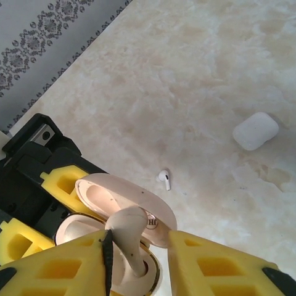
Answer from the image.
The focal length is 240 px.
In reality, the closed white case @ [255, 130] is 2.4 in wide.
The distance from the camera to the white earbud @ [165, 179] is 15.3 in.
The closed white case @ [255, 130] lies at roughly 13.9 in from the camera.
